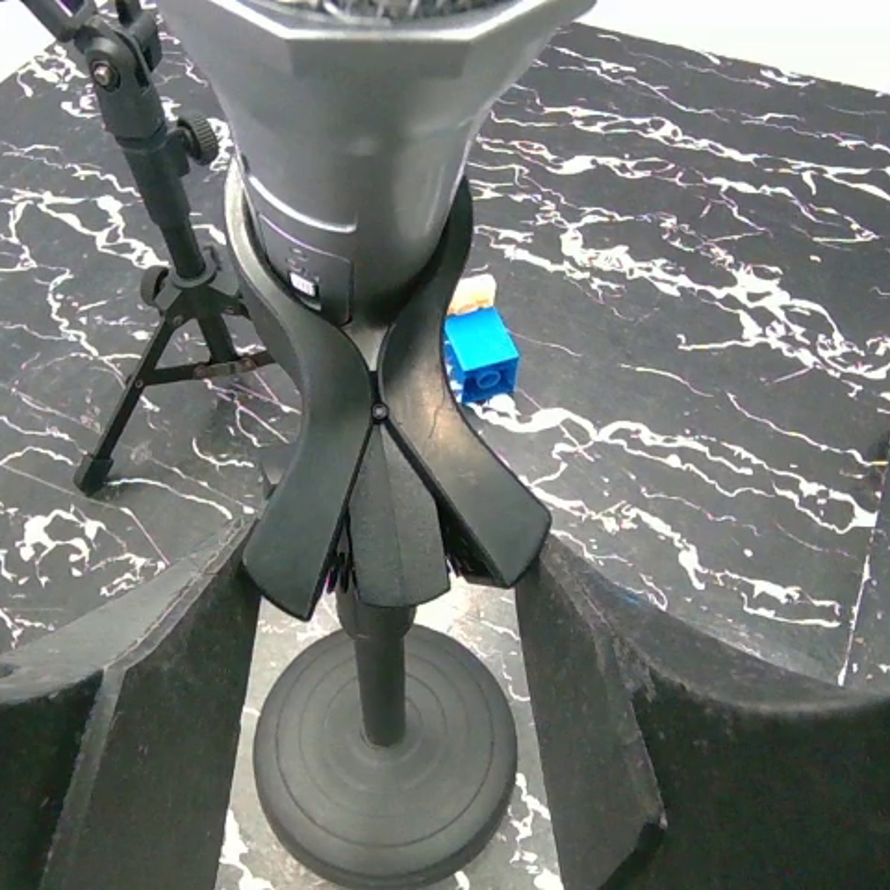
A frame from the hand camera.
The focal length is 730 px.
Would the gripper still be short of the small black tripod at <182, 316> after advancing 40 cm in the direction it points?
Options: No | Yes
No
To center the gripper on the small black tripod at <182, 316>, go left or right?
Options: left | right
left
